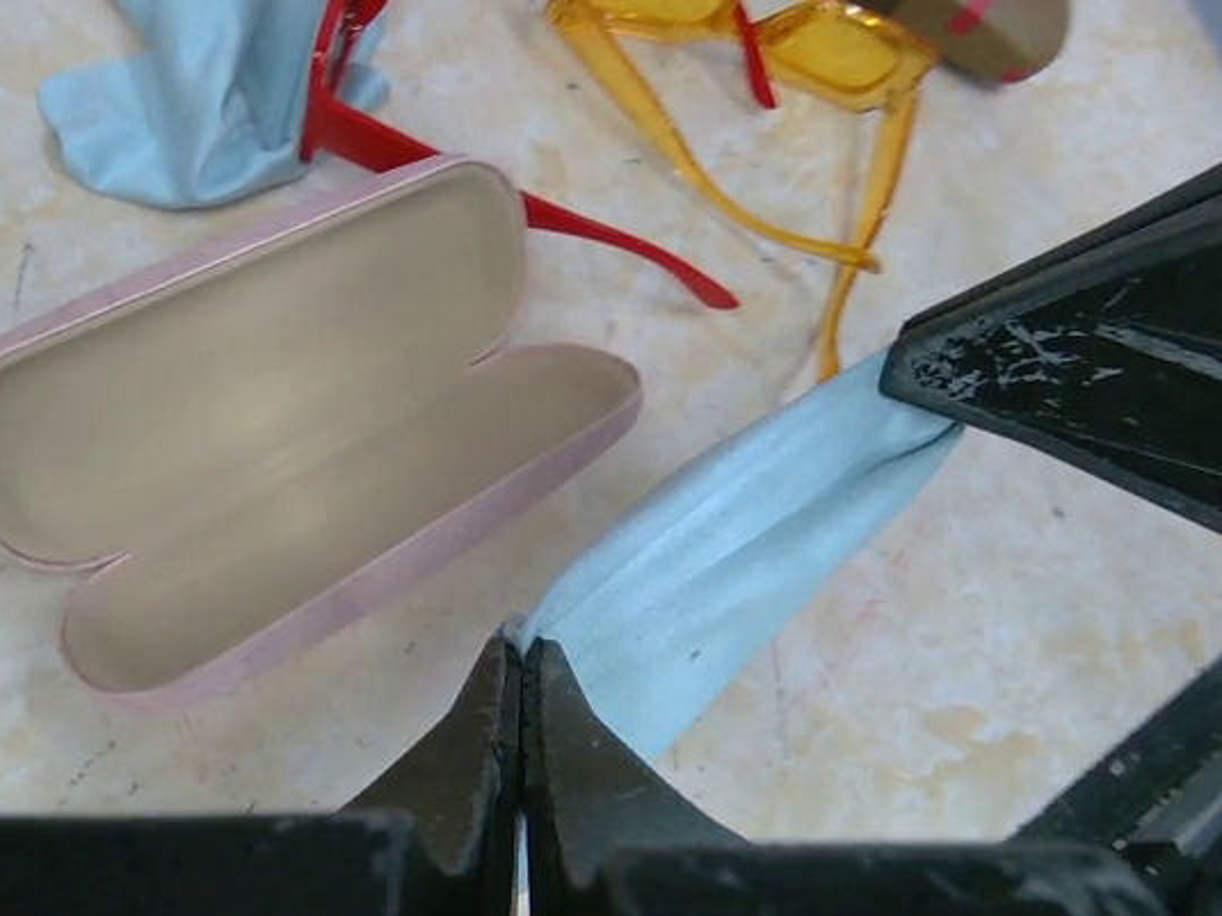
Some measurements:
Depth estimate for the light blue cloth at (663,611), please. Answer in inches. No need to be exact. Its depth is about 6 inches.
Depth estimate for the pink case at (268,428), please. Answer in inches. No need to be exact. Its depth is about 10 inches.
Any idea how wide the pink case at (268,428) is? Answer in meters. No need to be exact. It measures about 0.09 meters.
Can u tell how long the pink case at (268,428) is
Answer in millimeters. About 154 millimeters, I think.
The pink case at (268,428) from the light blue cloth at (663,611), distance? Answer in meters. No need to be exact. About 0.14 meters, straight-line.
